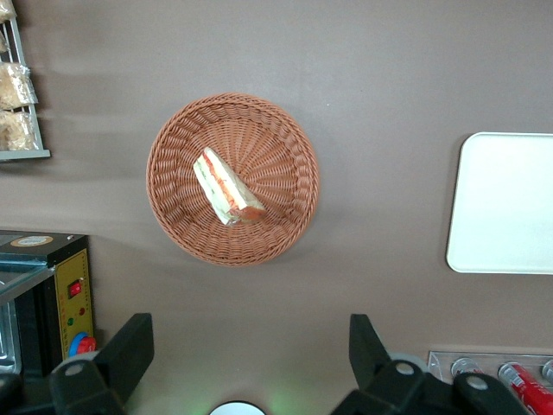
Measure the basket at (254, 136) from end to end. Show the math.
True size: about 29.1 cm
Edge pixels: (232, 93), (232, 265)
Size in pixels = 265 - 93 = 172 px
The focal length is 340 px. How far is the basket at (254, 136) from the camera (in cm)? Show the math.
Distance from the camera = focal length * true size / size in pixels = 340 * 29.1 / 172 = 57.5 cm
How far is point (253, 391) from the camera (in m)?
0.717
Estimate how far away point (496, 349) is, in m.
0.690
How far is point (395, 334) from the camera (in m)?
0.684
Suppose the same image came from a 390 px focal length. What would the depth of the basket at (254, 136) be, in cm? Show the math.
Distance from the camera = focal length * true size / size in pixels = 390 * 29.1 / 172 = 66.0 cm
